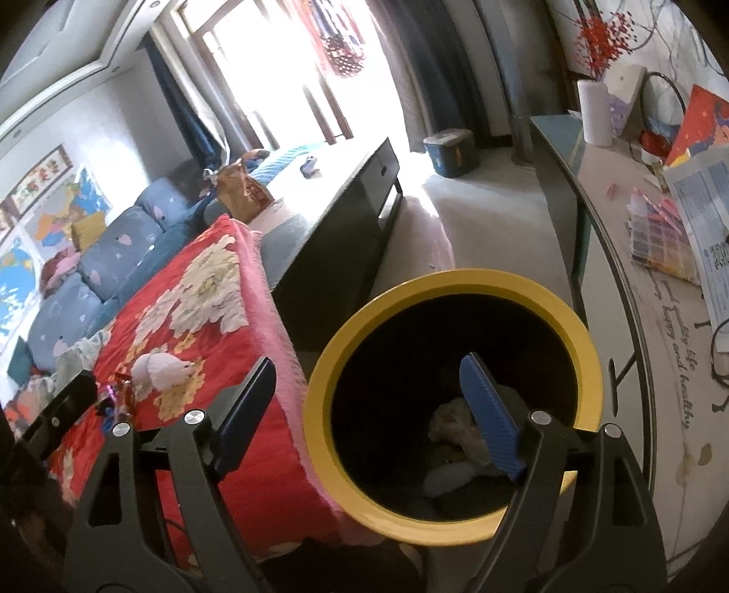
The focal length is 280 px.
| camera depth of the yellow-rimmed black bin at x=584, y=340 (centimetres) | 18.2 |
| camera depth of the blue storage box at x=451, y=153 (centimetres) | 147.7 |
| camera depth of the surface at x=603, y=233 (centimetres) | 35.5 |
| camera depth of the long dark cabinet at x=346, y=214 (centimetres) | 94.5 |
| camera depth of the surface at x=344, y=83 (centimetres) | 230.5 |
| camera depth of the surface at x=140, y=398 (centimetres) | 27.1 |
